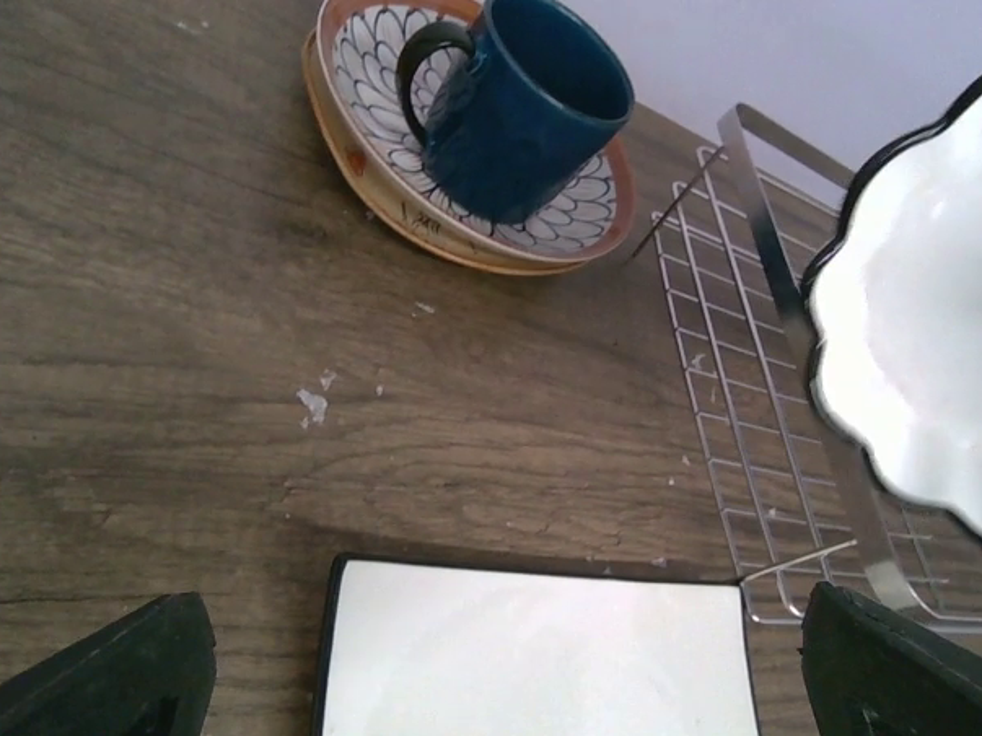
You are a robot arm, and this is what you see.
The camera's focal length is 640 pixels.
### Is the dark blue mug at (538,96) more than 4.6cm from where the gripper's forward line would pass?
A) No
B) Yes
B

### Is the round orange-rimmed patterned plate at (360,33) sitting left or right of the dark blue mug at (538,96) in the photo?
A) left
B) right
A

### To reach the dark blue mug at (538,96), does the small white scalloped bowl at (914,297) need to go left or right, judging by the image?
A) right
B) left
B

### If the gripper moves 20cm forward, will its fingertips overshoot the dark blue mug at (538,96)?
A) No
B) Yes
A

